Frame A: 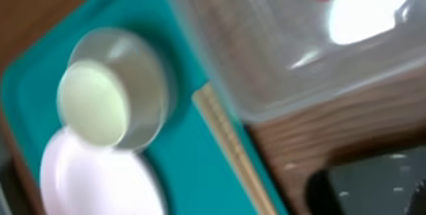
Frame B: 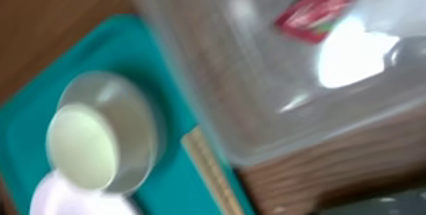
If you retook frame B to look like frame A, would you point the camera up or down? Down
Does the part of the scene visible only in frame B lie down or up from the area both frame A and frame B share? Up
